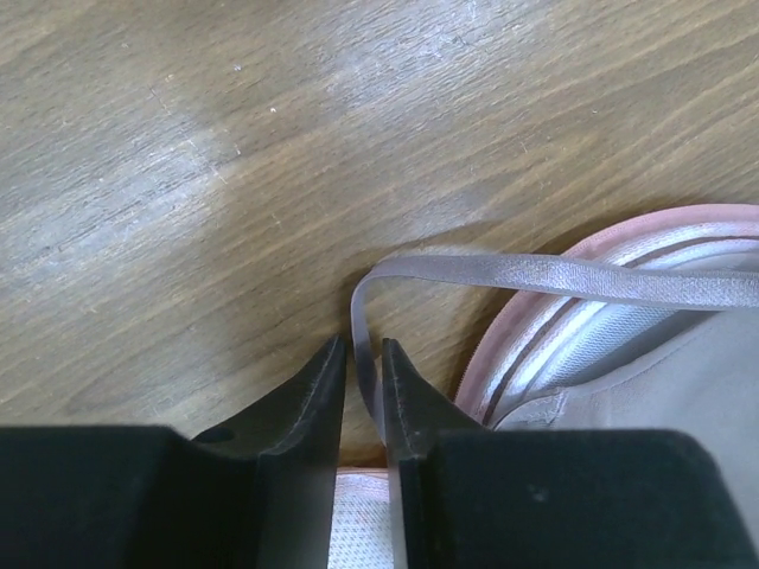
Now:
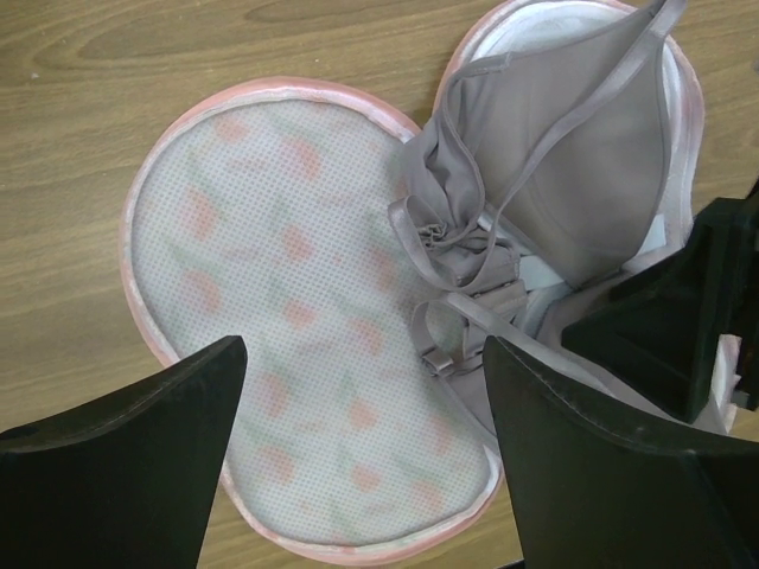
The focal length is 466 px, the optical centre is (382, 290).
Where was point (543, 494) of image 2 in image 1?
on the gripper
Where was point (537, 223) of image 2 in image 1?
out of view
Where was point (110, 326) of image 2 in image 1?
out of view
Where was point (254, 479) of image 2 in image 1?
out of view
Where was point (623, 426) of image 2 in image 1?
on the gripper
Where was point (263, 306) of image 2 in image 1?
out of view
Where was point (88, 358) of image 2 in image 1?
out of view
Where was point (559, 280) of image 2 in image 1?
out of view
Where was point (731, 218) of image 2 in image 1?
moved
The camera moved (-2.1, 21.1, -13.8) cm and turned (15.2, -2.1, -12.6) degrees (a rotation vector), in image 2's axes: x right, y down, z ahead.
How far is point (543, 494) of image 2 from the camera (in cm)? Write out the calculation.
Same point in image 1: it moves with the camera, so can't triangulate
Depth by eye ≈ 9.8 cm
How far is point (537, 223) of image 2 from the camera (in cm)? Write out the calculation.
Same point in image 1: out of view, so can't triangulate
Depth by eye ≈ 27.1 cm
